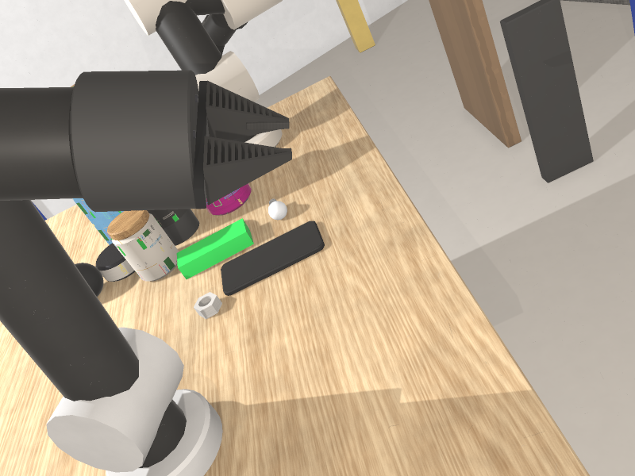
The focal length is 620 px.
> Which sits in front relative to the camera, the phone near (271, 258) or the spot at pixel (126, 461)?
the spot at pixel (126, 461)
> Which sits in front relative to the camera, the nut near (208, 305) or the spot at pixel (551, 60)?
the nut near (208, 305)
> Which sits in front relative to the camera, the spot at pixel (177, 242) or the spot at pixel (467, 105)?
the spot at pixel (177, 242)
